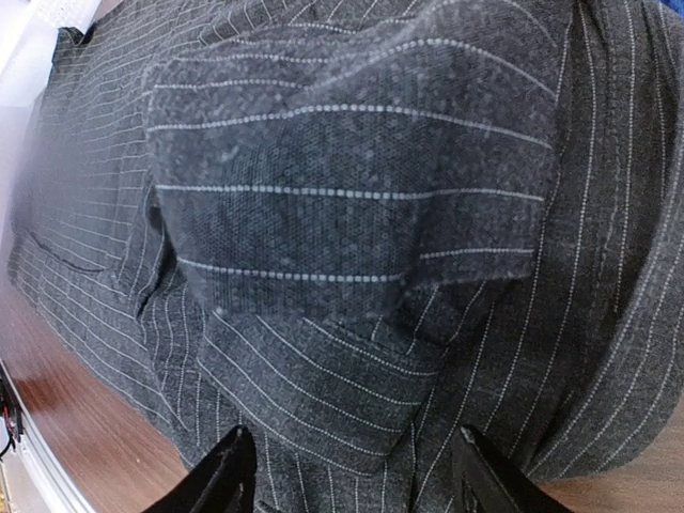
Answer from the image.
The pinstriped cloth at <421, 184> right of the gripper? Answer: Yes
